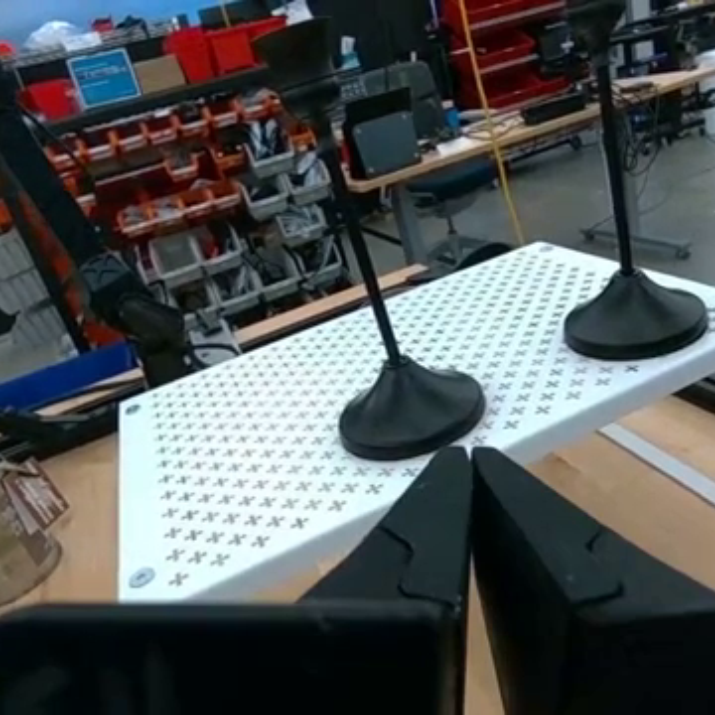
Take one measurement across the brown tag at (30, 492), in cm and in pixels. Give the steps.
Actual span ~ 5.1 cm
Edges: (14, 469), (52, 522)
Span in the image = sqrt((52 - 14)**2 + (522 - 469)**2) = 65 px
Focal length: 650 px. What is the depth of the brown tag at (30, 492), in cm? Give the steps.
Depth = focal length * actual span / span in the image = 650 * 5.1 / 65 = 51.0 cm
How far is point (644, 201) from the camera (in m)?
3.86
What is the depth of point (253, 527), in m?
0.26
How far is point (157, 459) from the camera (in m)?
0.33
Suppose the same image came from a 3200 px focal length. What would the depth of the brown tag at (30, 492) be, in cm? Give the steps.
Depth = focal length * actual span / span in the image = 3200 * 5.1 / 65 = 251.1 cm
